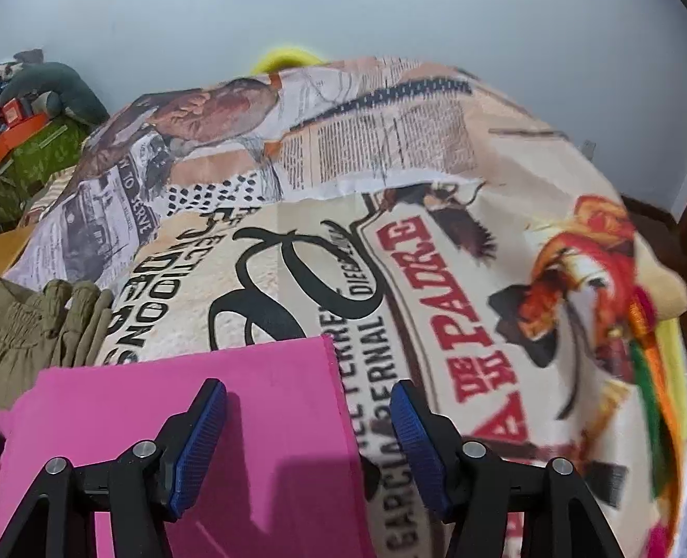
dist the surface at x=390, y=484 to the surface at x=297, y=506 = 41 mm
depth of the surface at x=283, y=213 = 272 mm
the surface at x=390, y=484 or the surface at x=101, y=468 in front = the surface at x=101, y=468
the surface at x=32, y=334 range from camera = 207 mm
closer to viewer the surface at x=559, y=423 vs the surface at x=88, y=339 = the surface at x=559, y=423
